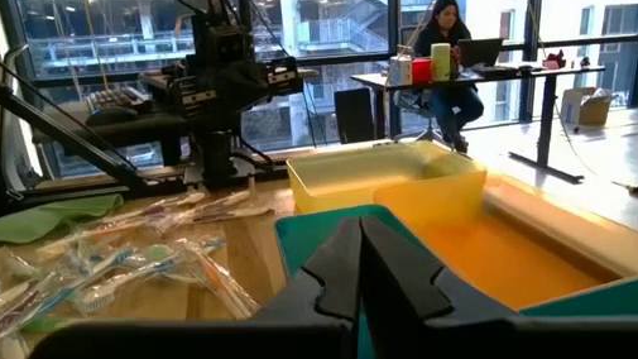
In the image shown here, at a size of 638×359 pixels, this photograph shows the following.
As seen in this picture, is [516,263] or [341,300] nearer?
[341,300]

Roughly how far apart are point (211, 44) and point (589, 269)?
529mm

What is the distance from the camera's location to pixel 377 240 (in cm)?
8.8

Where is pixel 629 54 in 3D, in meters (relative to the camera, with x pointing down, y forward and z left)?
(-1.400, 4.447, -3.500)

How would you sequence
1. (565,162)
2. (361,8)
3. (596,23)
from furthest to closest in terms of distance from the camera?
(596,23) → (361,8) → (565,162)

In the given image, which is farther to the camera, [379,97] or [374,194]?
[379,97]

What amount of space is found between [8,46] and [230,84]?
3642mm

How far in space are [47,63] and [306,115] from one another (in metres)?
2.242

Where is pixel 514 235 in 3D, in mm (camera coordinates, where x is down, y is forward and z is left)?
(69, 506, -243)

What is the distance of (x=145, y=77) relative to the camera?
141.1cm

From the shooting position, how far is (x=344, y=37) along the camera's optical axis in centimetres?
373.2

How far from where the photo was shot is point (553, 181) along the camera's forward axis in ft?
9.493

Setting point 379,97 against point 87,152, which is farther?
point 379,97

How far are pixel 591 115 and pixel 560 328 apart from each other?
4.999m

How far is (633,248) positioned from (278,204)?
452 millimetres

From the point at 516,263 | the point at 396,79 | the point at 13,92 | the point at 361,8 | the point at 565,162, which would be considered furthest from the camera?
the point at 361,8

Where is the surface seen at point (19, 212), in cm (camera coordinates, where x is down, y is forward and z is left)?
(5.2, 64.3, 46.7)

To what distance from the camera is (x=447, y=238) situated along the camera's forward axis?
0.515 meters

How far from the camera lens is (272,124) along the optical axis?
12.555 feet

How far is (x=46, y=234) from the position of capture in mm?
589

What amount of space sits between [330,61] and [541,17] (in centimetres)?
226.1

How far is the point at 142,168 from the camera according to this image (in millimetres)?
881

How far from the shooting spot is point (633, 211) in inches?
93.61
